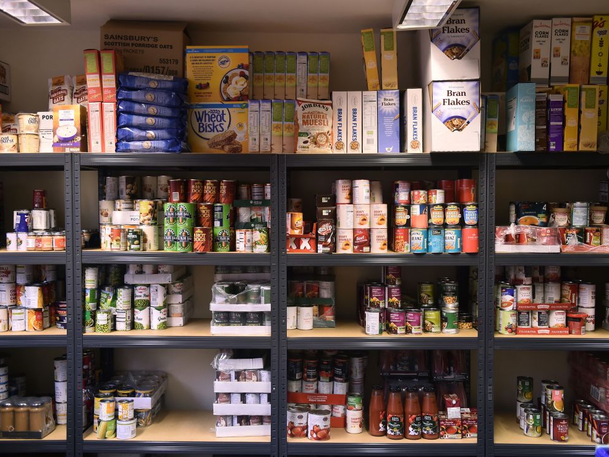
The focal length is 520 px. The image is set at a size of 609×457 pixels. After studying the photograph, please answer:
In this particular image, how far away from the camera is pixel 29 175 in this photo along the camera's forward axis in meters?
3.45

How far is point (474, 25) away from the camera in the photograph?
110 inches

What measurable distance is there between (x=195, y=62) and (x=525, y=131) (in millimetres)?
1877

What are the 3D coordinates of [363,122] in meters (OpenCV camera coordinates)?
(0.33, -0.59, 2.93)

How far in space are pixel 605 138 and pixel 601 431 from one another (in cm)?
162

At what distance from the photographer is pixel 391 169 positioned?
3369 mm

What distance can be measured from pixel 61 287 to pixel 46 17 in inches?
62.4

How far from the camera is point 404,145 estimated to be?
3.00m

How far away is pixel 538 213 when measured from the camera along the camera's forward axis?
117 inches

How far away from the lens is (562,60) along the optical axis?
9.73ft

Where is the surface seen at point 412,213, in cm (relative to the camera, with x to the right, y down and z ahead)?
(59, -9, 288)

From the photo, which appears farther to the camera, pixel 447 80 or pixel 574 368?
pixel 574 368

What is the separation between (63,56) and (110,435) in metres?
2.38

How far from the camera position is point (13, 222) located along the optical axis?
3.44 meters

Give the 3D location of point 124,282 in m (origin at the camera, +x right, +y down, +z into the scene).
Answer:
(-1.09, 0.33, 3.15)

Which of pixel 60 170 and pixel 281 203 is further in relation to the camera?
pixel 60 170

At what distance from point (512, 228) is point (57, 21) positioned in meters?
2.65

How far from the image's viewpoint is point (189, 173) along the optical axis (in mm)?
3460

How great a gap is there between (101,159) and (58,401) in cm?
146

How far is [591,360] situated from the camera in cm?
313
